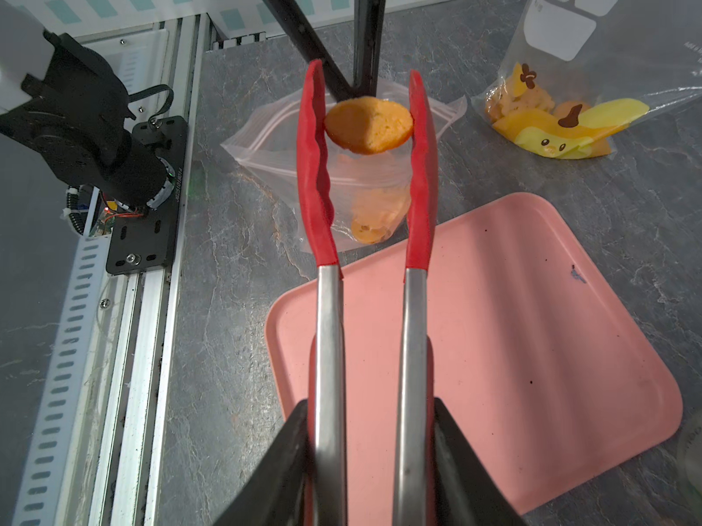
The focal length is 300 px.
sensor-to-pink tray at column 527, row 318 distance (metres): 0.260
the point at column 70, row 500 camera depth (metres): 0.276
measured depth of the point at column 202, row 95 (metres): 0.421
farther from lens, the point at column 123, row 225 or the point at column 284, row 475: point at column 123, row 225
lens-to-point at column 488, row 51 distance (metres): 0.374
